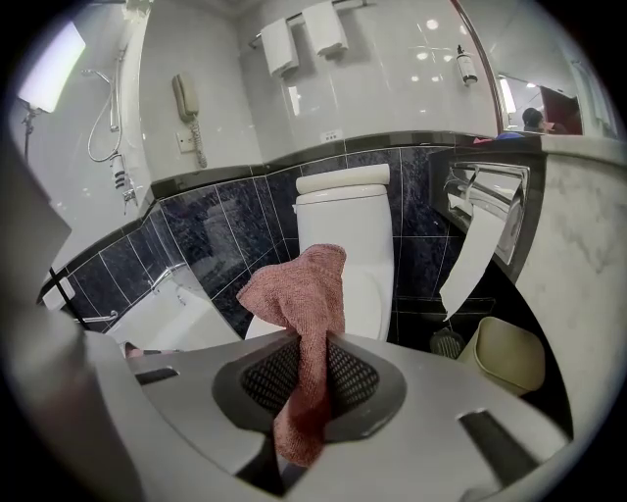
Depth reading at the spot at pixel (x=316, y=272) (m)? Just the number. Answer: 0.115
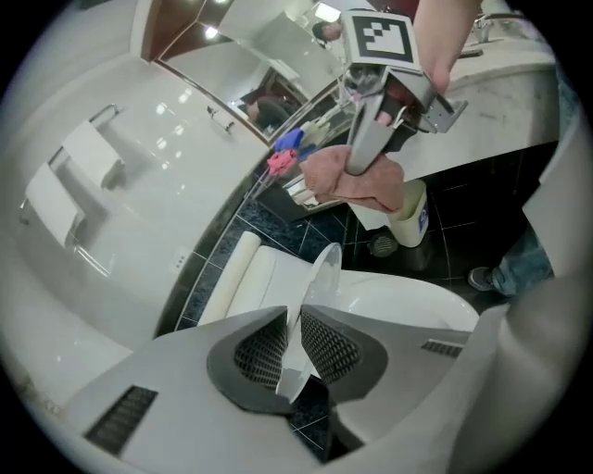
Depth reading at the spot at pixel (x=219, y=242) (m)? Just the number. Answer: 0.525
